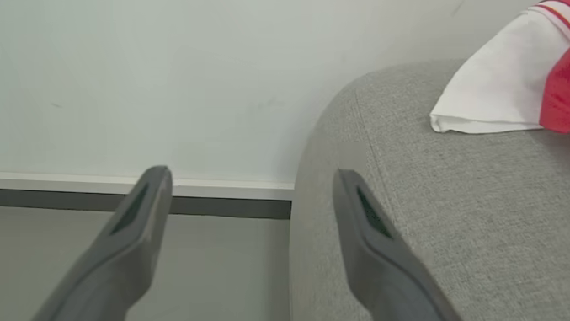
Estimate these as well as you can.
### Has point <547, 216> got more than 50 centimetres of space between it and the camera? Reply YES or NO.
NO

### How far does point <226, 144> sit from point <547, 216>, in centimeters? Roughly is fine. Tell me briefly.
Approximately 45 centimetres.

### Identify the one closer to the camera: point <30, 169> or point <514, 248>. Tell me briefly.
Point <514, 248>, I think.

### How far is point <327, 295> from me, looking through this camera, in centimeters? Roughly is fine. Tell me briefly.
Roughly 25 centimetres from the viewpoint.

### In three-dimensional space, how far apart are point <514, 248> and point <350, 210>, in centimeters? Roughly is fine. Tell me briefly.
~13 centimetres

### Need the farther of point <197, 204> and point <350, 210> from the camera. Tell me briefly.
Point <197, 204>, it's more distant.

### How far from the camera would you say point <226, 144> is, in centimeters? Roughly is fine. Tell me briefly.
Looks like 59 centimetres.

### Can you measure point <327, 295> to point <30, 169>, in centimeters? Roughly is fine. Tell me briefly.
56 centimetres or so.

